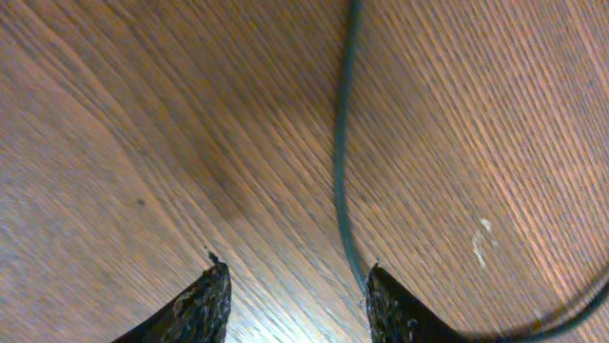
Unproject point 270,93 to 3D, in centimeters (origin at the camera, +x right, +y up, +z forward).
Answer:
(-1.2, 2.7, 10.6)

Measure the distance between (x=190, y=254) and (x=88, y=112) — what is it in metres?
0.058

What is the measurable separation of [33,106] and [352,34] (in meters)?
0.106

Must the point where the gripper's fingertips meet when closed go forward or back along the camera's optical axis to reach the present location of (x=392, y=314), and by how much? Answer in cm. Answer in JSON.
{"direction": "back", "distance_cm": 2.2}

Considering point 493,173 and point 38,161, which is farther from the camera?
point 493,173

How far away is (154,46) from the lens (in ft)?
0.325

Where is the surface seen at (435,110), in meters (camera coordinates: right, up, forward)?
(0.048, 0.023, 0.114)

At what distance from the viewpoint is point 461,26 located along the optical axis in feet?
0.362

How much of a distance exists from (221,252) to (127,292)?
0.037 m

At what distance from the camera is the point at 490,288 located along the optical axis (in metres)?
0.130

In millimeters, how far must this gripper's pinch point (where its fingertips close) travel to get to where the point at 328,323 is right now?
40

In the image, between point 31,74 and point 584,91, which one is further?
point 584,91

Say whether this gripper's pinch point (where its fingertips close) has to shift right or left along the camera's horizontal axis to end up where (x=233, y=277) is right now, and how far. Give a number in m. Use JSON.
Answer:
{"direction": "left", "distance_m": 0.026}

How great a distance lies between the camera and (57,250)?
0.106 metres

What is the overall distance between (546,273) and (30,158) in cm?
20.3

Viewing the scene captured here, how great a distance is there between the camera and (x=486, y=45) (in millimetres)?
113

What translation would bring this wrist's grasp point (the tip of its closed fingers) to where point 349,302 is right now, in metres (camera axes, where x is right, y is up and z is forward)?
(0.019, -0.018, 0.028)

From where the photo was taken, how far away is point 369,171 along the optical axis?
0.377 feet

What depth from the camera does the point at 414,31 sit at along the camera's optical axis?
10.9cm

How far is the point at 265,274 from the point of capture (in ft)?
0.382

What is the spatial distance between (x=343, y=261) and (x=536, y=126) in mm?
92

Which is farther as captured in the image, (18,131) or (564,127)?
(564,127)

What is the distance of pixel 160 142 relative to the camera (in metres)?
0.104

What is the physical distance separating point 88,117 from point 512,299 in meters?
0.180

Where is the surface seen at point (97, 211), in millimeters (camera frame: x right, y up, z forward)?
(-71, -14, 105)
